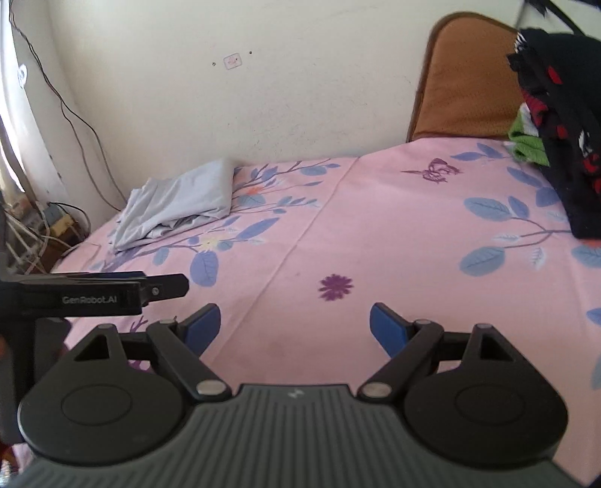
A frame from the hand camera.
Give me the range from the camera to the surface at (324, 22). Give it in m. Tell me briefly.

0.302 m, roughly.

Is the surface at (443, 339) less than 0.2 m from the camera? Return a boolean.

True

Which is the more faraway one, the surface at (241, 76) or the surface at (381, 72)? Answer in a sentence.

The surface at (241, 76) is the farther one.

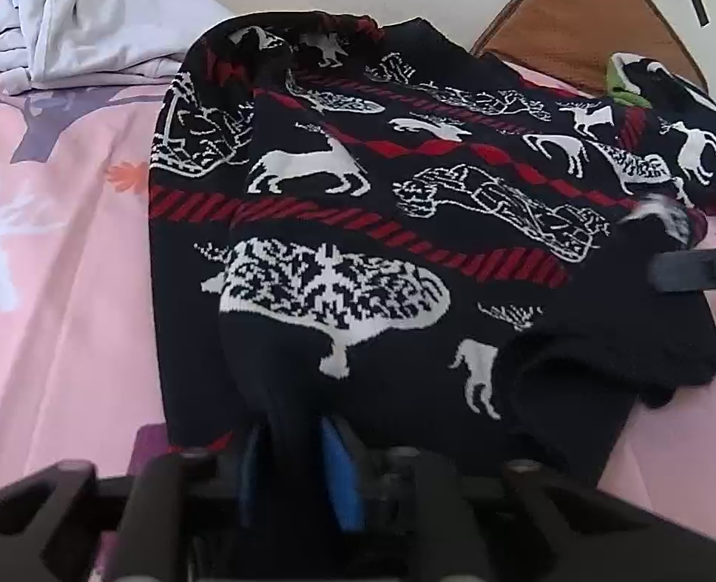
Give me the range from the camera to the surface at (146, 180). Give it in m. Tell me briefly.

0.249 m, roughly.

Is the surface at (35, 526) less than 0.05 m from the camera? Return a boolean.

False

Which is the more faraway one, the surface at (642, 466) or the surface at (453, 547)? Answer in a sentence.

The surface at (642, 466) is the farther one.

